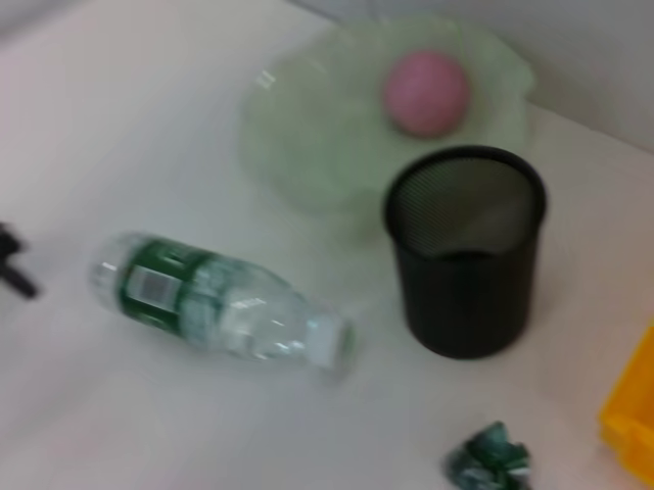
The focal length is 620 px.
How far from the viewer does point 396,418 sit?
0.359 metres

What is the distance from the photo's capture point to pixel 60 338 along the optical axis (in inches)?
17.43

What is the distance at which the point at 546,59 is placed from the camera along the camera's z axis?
0.460 m

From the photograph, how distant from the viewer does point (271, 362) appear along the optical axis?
0.397m

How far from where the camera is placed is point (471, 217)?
15.22 inches

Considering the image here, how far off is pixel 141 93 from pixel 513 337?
0.435 metres

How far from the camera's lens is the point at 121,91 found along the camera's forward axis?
62.0 cm

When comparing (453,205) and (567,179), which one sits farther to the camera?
(567,179)

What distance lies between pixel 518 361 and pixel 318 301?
0.438 ft

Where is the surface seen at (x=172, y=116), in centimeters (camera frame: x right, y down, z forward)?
(-15.0, -12.1, 57.9)

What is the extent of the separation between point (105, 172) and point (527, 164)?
37.6 cm

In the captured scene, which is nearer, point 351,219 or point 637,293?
point 637,293

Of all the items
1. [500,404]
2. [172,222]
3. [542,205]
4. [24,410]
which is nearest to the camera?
[542,205]

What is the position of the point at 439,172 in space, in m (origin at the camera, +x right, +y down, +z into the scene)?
(0.060, -0.042, 0.349)

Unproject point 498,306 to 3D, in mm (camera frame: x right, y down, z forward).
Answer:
(87, 32, 330)

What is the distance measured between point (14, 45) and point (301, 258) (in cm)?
50.0

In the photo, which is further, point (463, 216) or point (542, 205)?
point (463, 216)

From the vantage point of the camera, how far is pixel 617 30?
1.314 feet

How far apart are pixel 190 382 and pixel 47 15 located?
0.562 m

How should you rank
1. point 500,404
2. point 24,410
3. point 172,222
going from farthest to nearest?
point 172,222 → point 24,410 → point 500,404

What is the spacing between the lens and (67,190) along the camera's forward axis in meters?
0.541

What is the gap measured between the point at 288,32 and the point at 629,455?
1.637 ft

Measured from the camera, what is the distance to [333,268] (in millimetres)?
434
